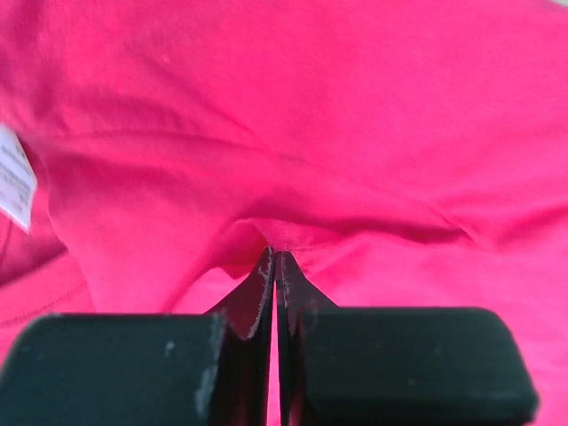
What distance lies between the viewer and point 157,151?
0.14 metres

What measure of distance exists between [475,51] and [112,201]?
169 millimetres

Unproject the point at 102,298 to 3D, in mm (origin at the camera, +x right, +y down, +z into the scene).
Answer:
(-90, 41, 171)

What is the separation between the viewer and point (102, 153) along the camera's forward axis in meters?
0.14

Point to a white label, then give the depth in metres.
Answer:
(13, 186), 0.129 metres

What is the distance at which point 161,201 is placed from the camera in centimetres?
15.3

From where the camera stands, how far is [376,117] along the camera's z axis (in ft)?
0.52

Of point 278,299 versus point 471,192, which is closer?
point 278,299

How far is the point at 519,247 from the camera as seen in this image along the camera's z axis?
0.19 meters

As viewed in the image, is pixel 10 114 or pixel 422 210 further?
pixel 422 210

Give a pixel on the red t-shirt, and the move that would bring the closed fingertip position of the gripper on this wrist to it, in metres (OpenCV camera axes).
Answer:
(311, 115), offset (0.015, -0.062, 0.003)

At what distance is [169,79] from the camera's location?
0.446 ft

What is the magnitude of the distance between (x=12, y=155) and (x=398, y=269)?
184mm

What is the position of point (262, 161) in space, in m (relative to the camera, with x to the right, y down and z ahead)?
(-0.010, -0.024, 0.157)

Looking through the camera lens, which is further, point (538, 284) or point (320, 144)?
point (538, 284)

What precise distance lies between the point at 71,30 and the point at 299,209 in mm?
114

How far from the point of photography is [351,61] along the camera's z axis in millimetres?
145

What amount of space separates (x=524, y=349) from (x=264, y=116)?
0.810 feet

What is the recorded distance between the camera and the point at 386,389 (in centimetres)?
3.0
